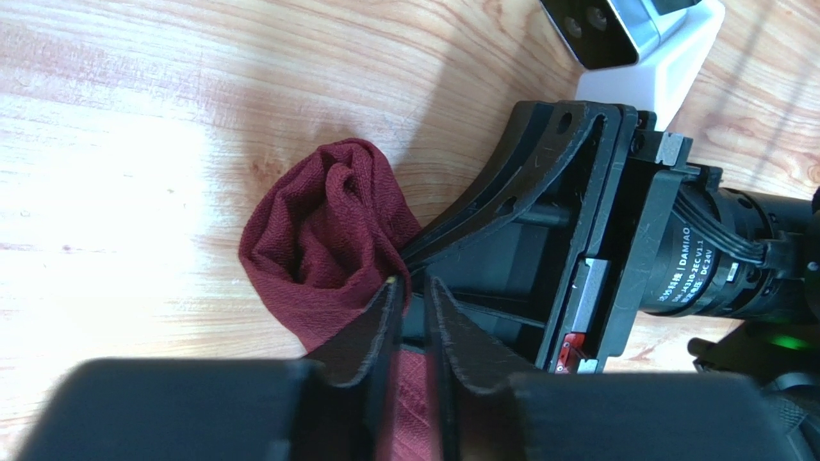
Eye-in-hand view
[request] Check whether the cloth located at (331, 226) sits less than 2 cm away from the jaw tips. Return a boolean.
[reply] False
